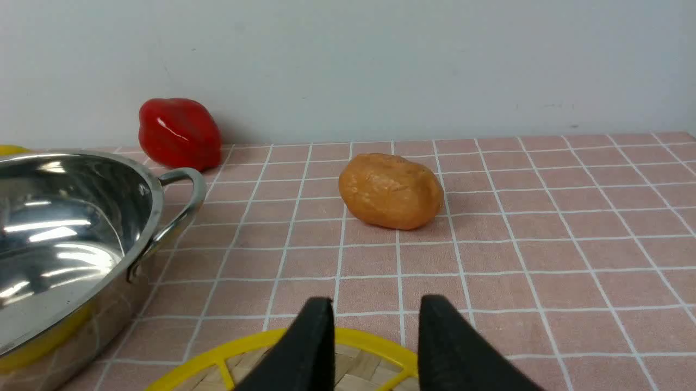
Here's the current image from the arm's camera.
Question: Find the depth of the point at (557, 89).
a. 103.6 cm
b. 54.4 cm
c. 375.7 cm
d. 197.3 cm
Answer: b

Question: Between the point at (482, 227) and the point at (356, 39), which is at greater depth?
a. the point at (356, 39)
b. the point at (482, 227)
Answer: a

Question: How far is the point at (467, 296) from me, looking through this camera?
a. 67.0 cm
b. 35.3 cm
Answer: b

